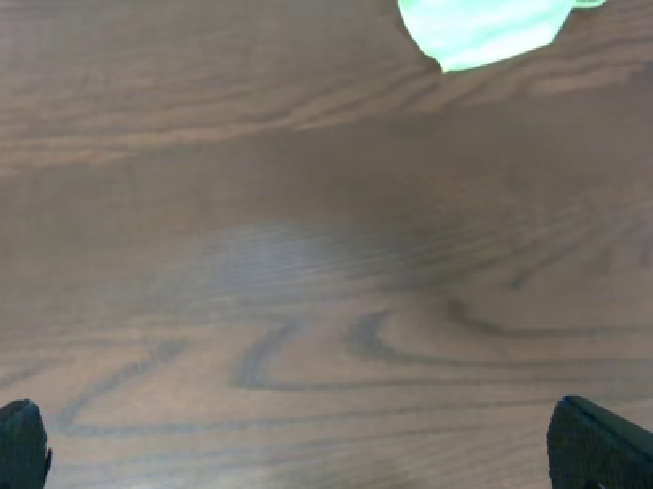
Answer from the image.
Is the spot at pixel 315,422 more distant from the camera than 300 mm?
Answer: yep
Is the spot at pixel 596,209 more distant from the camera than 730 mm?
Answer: nope
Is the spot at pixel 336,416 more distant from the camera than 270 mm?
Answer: yep
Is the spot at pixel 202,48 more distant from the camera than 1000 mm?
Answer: nope
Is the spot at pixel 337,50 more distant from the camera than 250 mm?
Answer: yep
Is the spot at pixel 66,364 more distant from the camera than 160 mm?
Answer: yep
